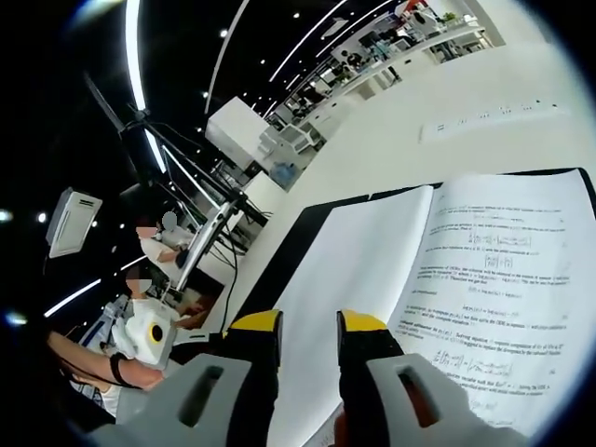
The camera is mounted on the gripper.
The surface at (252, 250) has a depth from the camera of 0.527 metres.
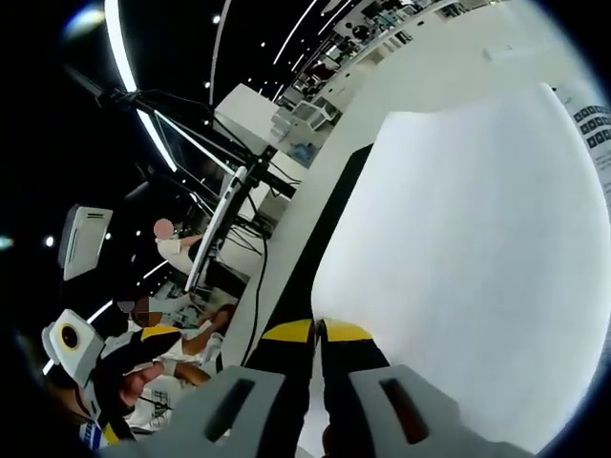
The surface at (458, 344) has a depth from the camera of 0.062 metres.
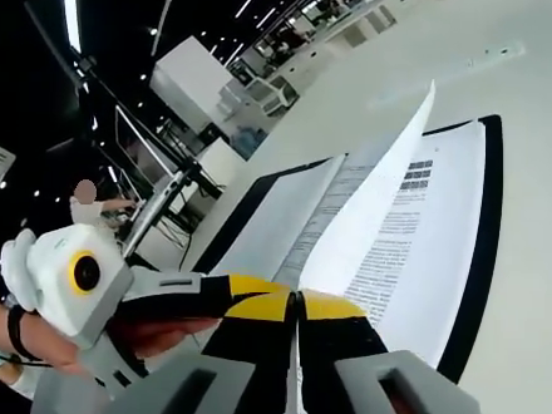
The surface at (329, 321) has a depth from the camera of 0.088 metres.
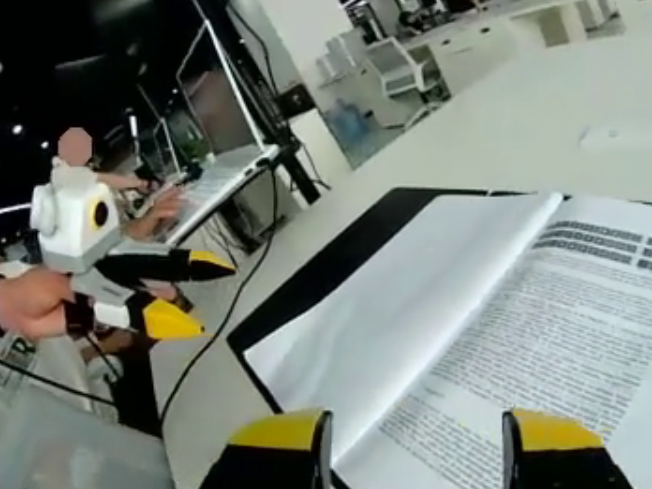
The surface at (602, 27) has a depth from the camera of 2.936 metres.
